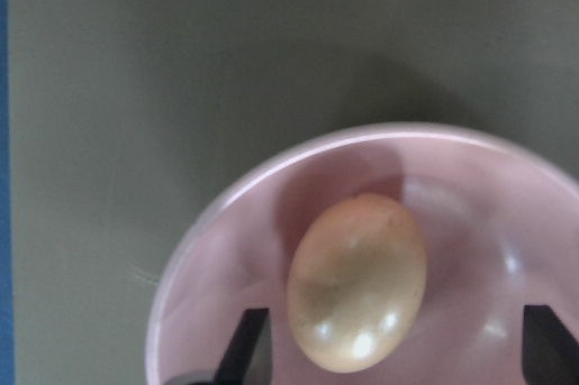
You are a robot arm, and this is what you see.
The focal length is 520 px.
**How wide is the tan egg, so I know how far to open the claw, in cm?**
4.4 centimetres

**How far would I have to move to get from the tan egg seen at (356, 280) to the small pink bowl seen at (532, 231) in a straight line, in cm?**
5.6 centimetres

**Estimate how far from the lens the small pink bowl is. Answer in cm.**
16.0 centimetres

